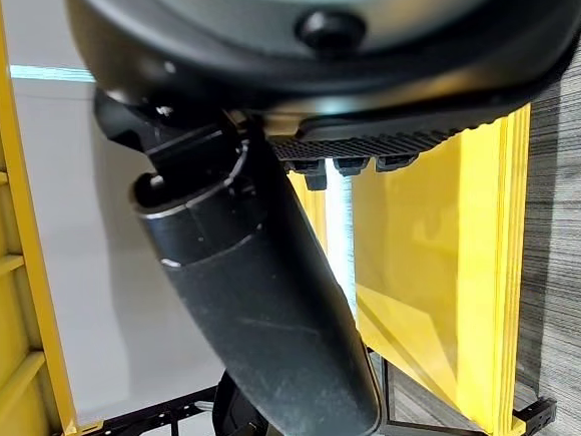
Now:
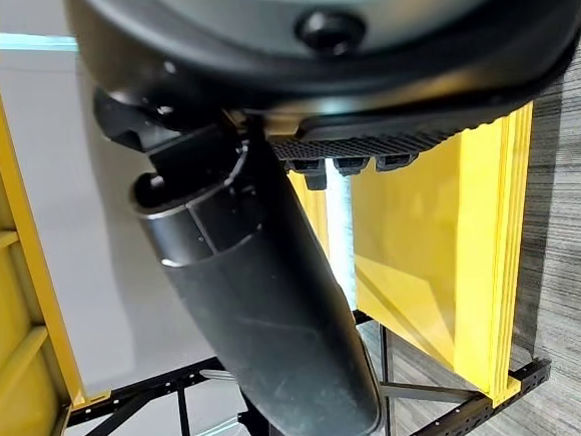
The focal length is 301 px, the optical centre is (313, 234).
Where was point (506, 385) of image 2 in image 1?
[510, 425]
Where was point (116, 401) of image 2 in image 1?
[108, 432]
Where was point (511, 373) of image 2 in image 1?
[515, 413]
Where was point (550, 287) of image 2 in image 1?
[552, 323]
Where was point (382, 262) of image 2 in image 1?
[383, 292]
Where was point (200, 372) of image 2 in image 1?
[195, 403]
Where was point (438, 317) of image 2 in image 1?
[440, 351]
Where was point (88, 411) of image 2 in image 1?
out of view
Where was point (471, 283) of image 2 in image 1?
[472, 317]
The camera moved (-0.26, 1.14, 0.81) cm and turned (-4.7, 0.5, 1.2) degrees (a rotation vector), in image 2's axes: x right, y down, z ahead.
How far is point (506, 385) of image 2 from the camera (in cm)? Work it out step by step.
Match in image 1: (510, 425)
Lens distortion: small
Corrected for the turn = (510, 425) rotated by (4.7, -0.5, -1.2) degrees = (501, 387)
Shift in x = 501 - 506 = -5 px, too small to triangulate
Depth by eye ~ 60.7 cm
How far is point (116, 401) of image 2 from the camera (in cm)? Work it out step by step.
Match in image 1: (108, 432)
Lens distortion: small
Corrected for the turn = (108, 432) rotated by (4.7, -0.5, -1.2) degrees = (118, 403)
Shift in x = 118 - 116 = 2 px, too small to triangulate
Depth by eye ~ 71.4 cm
